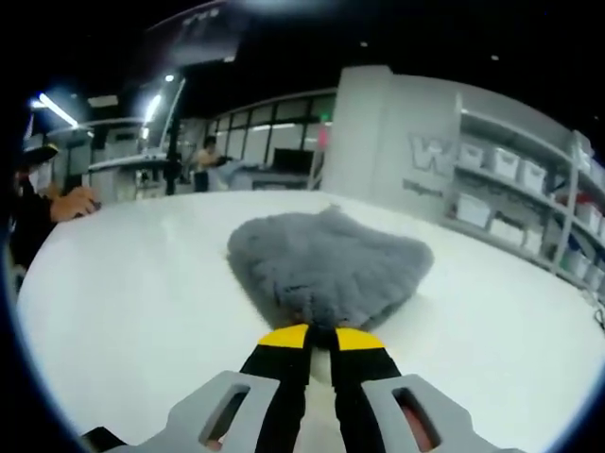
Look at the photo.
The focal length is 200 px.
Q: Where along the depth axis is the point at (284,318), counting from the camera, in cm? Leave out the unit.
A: 15.9
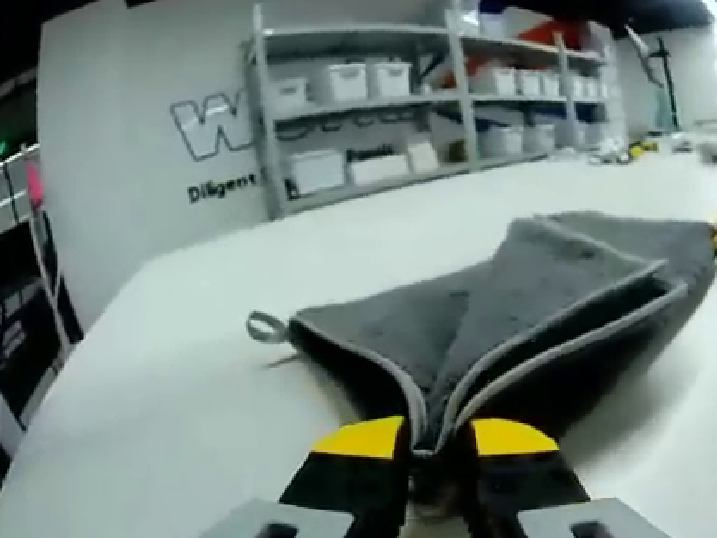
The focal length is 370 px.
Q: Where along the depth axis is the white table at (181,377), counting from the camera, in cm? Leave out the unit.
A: 25.5
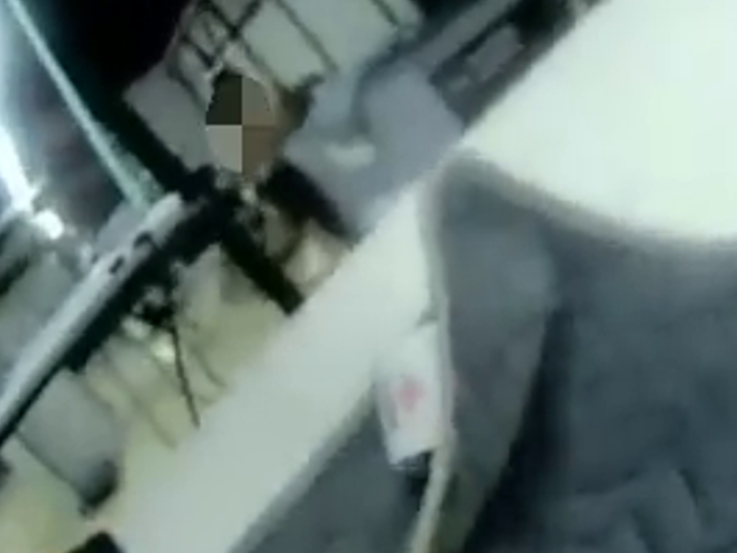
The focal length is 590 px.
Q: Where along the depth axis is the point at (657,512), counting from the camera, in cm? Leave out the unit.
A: 12.5
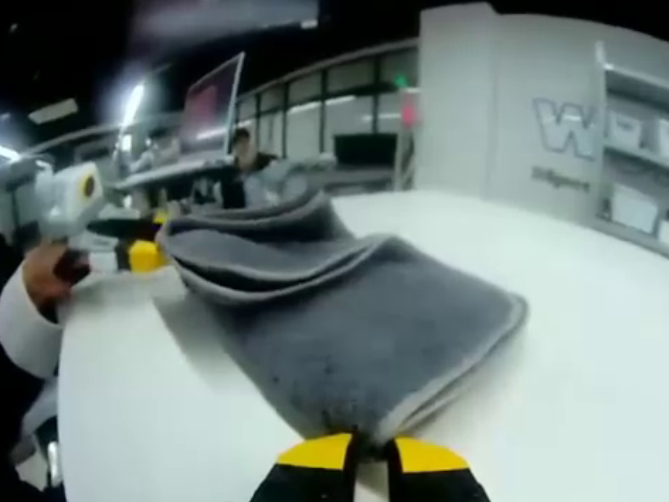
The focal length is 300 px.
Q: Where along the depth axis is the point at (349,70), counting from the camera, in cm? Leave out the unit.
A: 370.8
